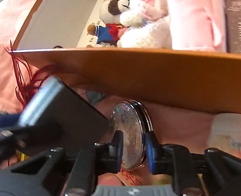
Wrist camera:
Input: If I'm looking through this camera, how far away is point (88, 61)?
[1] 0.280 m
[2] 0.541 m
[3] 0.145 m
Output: 3
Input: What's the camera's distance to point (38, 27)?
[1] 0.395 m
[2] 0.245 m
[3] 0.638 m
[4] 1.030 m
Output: 2
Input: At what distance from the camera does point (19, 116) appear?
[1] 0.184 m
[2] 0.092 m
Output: 1
